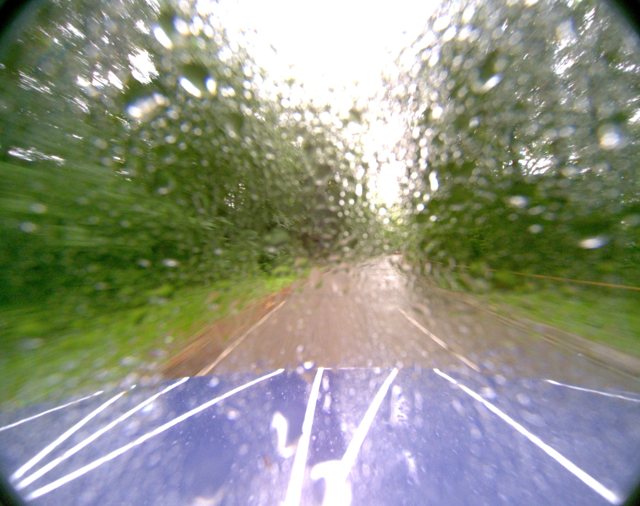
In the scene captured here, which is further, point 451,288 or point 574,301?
point 451,288

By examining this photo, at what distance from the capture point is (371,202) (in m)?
45.4

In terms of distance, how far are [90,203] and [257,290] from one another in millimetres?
5011

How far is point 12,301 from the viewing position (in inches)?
146

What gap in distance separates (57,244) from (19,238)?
0.55 metres

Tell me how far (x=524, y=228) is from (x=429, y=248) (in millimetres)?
11606

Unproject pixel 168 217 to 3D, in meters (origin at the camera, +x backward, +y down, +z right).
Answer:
(-6.22, -1.06, -4.24)

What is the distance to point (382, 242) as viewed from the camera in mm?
76723

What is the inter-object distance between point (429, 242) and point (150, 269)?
24.2 metres

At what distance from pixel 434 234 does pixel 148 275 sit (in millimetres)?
25044

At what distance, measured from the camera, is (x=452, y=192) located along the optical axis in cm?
1829

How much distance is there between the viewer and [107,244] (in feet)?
17.1

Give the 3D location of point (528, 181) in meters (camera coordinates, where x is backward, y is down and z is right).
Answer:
(-15.80, -5.19, 14.56)

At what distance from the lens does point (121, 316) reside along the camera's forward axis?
5815 mm

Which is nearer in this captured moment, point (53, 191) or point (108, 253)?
point (53, 191)

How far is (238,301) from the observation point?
21.2 ft

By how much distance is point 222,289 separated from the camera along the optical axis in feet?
32.2

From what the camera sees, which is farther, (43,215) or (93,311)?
(93,311)

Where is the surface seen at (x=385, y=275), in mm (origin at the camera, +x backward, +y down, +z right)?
(-14582, 1310, 4146)

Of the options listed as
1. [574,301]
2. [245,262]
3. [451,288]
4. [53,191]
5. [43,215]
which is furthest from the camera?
[245,262]

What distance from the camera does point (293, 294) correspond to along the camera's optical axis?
933 centimetres

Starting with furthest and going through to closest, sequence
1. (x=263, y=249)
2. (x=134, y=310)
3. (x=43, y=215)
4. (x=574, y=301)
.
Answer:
1. (x=263, y=249)
2. (x=574, y=301)
3. (x=134, y=310)
4. (x=43, y=215)

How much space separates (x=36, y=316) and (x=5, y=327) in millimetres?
617
